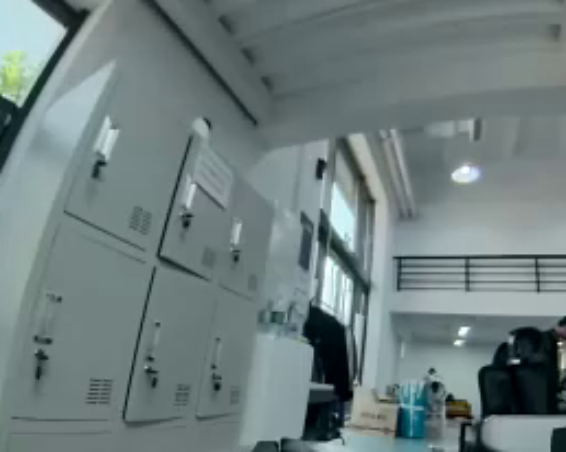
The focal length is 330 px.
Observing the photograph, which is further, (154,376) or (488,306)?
(488,306)

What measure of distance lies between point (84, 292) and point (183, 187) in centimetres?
44.4

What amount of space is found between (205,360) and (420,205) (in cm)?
664.7

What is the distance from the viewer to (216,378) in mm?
1085

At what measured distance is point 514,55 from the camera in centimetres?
165.7

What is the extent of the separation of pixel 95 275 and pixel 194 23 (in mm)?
1491

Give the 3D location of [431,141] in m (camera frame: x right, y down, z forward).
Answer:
(2.572, -1.519, 5.601)

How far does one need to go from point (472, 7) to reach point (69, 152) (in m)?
1.95

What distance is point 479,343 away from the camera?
5.28 metres

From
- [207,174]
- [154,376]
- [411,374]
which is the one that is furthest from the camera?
[411,374]

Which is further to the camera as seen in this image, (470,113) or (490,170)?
(490,170)

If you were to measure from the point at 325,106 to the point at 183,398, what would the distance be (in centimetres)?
188.1

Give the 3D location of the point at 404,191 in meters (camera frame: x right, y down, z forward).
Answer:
(2.426, -0.714, 6.522)

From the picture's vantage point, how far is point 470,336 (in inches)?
211.62

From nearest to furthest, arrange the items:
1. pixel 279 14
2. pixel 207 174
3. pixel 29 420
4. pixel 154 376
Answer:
1. pixel 29 420
2. pixel 154 376
3. pixel 207 174
4. pixel 279 14

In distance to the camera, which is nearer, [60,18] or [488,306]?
[60,18]

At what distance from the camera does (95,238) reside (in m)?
0.73

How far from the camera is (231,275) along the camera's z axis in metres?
1.22

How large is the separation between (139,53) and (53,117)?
70.6cm

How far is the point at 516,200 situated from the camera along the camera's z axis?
601.9 centimetres

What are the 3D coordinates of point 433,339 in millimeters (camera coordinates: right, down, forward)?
(2801, 2016, 5612)

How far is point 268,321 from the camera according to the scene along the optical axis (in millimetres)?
1487

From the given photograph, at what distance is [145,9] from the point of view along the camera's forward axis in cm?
147.2
